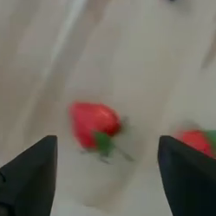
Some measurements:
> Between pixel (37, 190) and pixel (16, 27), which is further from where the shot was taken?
Pixel (16, 27) is further away.
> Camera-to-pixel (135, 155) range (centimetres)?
Roughly 24 cm from the viewpoint.
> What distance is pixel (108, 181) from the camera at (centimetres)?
Approximately 24 cm.
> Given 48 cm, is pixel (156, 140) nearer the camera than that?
yes
